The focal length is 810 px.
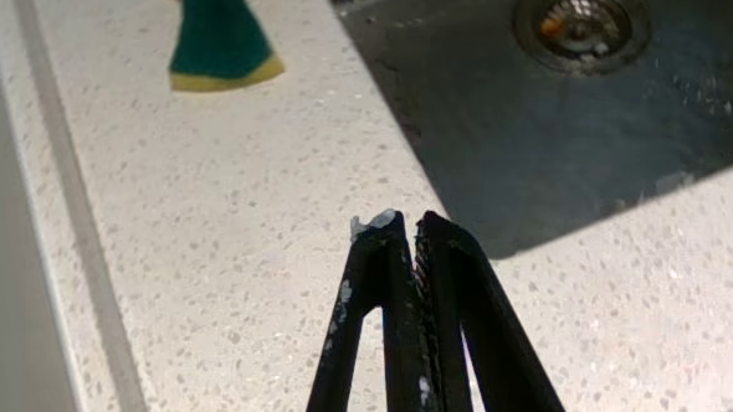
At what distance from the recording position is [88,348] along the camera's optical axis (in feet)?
1.063

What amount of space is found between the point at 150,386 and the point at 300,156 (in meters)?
0.135

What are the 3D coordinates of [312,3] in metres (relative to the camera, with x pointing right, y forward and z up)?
(-0.031, 0.465, 0.113)

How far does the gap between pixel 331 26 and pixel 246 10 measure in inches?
1.89

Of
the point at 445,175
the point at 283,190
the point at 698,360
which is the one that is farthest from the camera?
the point at 445,175

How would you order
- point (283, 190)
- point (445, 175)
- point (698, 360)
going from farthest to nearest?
point (445, 175), point (283, 190), point (698, 360)

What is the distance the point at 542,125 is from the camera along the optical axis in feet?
2.219

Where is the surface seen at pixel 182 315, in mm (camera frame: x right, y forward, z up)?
(-87, 374, -52)

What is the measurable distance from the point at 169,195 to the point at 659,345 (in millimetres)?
241

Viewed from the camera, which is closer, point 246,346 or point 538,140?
point 246,346

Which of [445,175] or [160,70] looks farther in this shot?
[445,175]

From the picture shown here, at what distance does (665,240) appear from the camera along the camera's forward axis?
14.54 inches

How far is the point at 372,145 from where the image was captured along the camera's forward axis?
41.3 centimetres

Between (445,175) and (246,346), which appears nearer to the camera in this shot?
(246,346)

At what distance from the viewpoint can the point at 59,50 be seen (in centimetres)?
46.0

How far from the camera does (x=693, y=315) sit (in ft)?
1.144

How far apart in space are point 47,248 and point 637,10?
22.81 inches

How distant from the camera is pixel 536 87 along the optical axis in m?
0.696

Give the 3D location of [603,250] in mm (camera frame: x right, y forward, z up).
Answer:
(107, 369, -21)

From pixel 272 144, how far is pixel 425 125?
10.82 inches

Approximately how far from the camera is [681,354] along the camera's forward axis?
0.340m

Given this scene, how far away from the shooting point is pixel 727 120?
0.680 meters

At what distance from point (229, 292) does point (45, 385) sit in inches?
4.43
